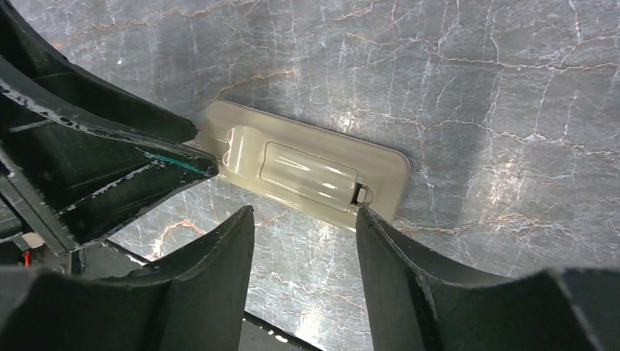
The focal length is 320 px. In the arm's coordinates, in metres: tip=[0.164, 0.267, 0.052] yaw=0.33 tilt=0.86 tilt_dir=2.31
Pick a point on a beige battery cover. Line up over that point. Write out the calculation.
Beige battery cover: pixel (328, 173)
Going straight down, the gripper lands at: (326, 201)
Offset right in the image ≈ 0.002 m
Offset up in the image ≈ 0.016 m
Image right, in the arm's axes = (cos(yaw), sin(yaw)) = (cos(0.33), sin(0.33)) = (0.946, 0.324)
Image up, in the arm's axes = (-sin(yaw), cos(yaw)) = (-0.324, 0.946)
Move = offset right × image right + offset up × image up = 0.002 × (0.946, 0.324) + 0.016 × (-0.324, 0.946) = (-0.003, 0.016) m
New position = tip + move = (0.164, 0.267) + (-0.003, 0.016) = (0.161, 0.283) m
Length of the move = √((-0.003)² + 0.016²) = 0.016 m
Lined up before moving (within 0.02 m)? 0.016 < 0.02, so yes
